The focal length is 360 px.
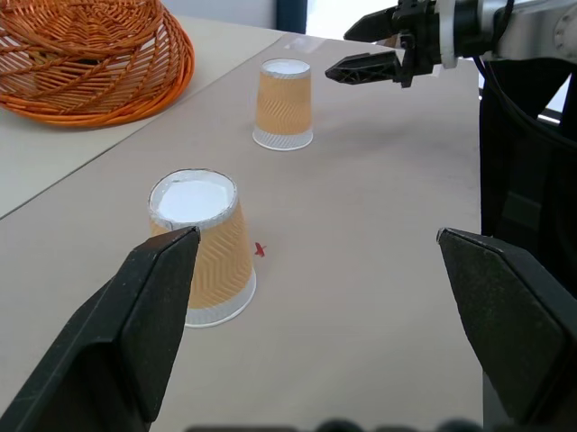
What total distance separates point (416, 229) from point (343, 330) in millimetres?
126

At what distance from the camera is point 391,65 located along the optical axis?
0.351 metres

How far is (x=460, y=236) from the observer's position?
0.289 feet

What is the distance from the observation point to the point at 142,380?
0.213 feet

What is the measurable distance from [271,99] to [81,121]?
214mm

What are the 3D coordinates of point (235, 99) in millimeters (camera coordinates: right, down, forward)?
(-73, -159, 481)

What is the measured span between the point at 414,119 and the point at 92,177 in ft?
1.267

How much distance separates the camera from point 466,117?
1.579ft

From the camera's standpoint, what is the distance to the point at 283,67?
14.57 inches

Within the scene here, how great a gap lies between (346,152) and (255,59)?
0.311 meters

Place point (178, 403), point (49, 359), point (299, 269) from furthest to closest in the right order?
1. point (299, 269)
2. point (178, 403)
3. point (49, 359)

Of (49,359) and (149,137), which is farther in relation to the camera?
(149,137)

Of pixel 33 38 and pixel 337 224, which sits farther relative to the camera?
pixel 33 38

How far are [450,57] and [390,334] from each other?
10.13 inches

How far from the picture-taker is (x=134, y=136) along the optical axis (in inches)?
15.70

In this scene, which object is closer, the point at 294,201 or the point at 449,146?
the point at 294,201

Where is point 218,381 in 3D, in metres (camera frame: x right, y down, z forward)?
(-0.041, 0.096, 0.206)

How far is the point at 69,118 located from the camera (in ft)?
1.272

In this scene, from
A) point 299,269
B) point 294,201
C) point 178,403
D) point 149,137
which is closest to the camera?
point 178,403

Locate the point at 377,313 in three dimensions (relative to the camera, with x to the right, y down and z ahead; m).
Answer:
(0.060, 0.067, 0.245)

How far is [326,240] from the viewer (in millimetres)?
295

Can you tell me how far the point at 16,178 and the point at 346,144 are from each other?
0.338m

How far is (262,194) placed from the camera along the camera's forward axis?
33.6 centimetres
